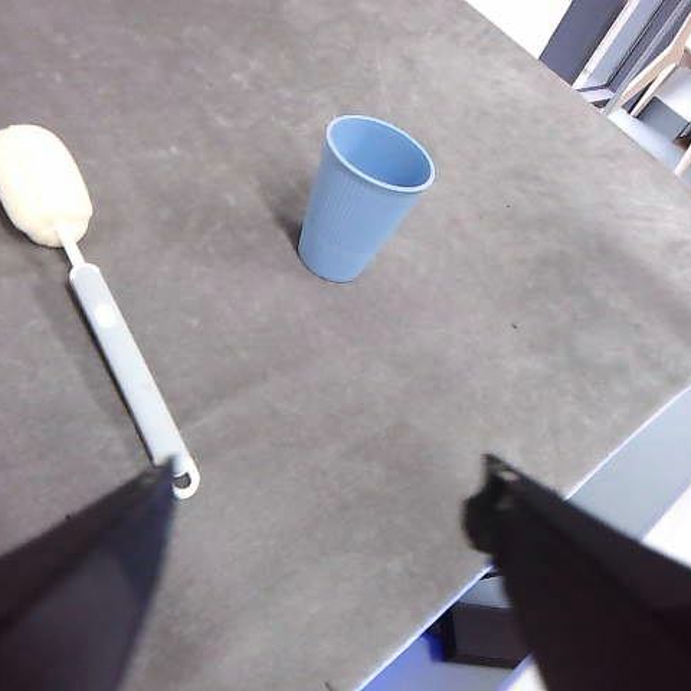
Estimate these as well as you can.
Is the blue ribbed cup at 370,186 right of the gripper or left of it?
Confirmed: right.
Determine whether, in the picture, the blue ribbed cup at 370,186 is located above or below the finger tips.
The blue ribbed cup at 370,186 appears above the finger tips in the picture.
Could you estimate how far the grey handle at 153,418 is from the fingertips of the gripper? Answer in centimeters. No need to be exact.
The gap is 26 cm.
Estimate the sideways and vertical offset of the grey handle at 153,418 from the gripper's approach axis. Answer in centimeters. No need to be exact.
It's 10 cm left and 10 cm down in the gripper's frame.
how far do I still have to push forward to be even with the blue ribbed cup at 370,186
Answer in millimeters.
327 mm from the fingertips.
